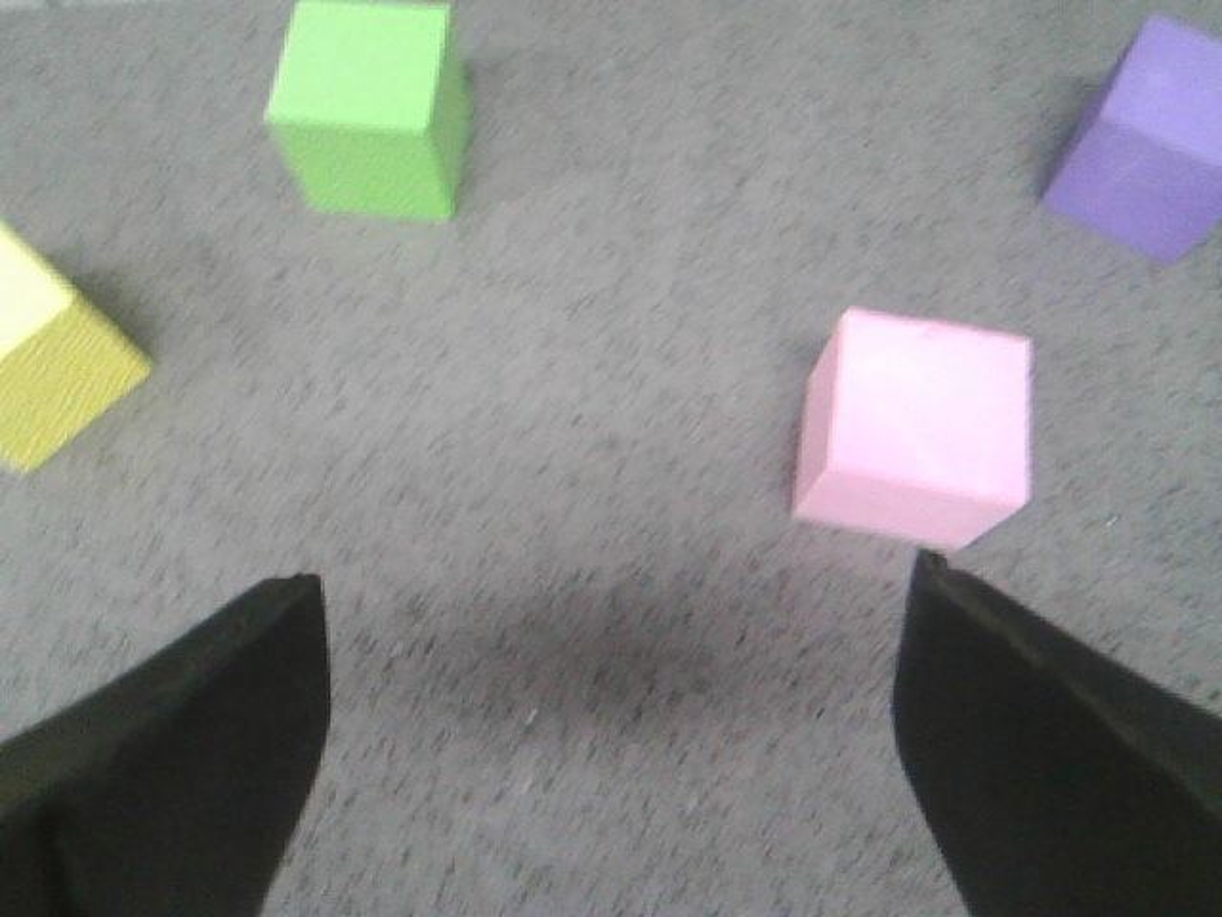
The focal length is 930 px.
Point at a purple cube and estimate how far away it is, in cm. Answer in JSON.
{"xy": [1138, 176], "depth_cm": 36.7}
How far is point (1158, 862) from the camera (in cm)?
6.8
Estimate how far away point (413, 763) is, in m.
0.32
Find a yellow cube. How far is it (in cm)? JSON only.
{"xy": [69, 363], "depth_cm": 33.5}
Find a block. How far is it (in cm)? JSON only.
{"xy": [919, 415], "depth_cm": 30.4}
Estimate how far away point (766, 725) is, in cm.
32.5
